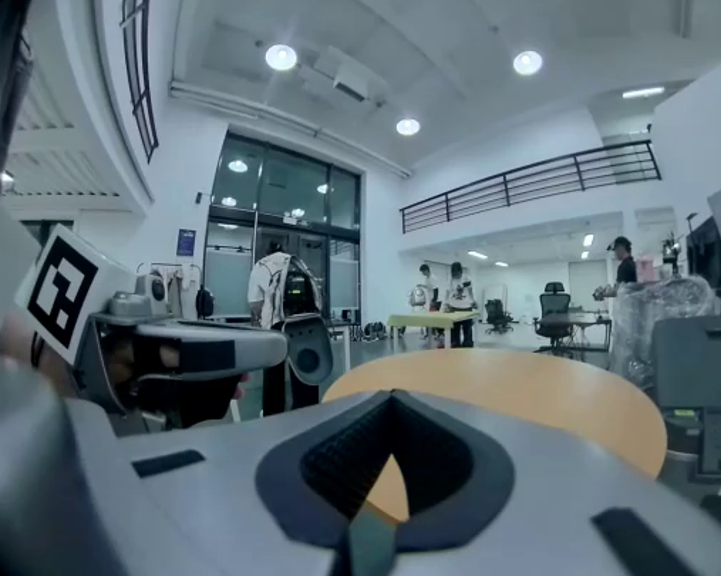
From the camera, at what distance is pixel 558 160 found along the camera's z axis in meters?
2.546

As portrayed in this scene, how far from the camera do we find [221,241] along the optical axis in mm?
3994

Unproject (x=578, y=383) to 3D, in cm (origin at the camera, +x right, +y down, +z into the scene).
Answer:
(67.7, 30.9, 44.3)

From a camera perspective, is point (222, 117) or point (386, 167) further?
point (386, 167)

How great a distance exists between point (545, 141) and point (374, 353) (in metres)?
5.357

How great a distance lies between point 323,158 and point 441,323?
4881 millimetres

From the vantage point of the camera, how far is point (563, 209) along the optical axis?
2.578m

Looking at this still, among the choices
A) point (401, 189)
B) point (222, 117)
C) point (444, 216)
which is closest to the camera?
point (222, 117)

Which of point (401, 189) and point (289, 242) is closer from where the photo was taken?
point (289, 242)

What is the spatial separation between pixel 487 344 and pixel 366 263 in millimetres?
3493

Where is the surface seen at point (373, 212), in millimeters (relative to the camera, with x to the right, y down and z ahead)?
(313, -2006, 5537)

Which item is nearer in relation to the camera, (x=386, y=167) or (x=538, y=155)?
(x=538, y=155)

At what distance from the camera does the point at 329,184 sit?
529.2cm

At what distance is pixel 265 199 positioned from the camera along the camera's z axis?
447.8 cm

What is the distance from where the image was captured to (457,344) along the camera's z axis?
10.599ft

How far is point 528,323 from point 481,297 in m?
1.761

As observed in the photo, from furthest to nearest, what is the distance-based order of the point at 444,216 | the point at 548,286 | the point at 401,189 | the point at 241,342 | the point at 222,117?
the point at 401,189 → the point at 444,216 → the point at 222,117 → the point at 548,286 → the point at 241,342

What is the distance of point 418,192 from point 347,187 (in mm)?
1981

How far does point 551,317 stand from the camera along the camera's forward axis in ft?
6.460

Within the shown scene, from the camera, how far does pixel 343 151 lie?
4.986 m

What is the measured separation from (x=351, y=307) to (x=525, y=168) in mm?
5060

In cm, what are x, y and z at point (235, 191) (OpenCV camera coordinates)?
(-269.1, -202.1, 411.3)

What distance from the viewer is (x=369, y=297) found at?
17.762 ft
